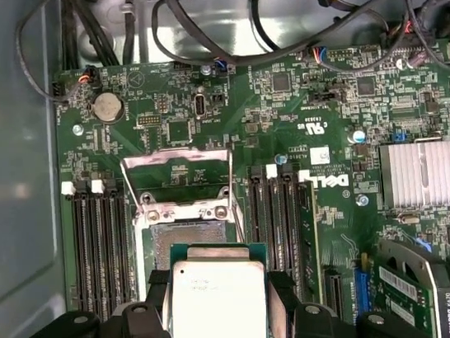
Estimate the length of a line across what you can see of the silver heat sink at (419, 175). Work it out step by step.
True size ≈ 4.2 cm
Edge pixels: (418, 144), (421, 206)
Size in pixels = √((421 - 418)² + (206 - 144)²) = 62 px
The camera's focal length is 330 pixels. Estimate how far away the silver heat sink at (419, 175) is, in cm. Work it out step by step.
Distance = focal length × true size / size in pixels = 330 × 4.2 / 62 = 22.4 cm
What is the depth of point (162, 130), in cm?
23.1
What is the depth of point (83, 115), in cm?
23.4
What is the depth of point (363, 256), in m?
0.21
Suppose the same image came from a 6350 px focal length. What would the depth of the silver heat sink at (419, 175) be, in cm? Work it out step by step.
Distance = focal length × true size / size in pixels = 6350 × 4.2 / 62 = 430.2 cm
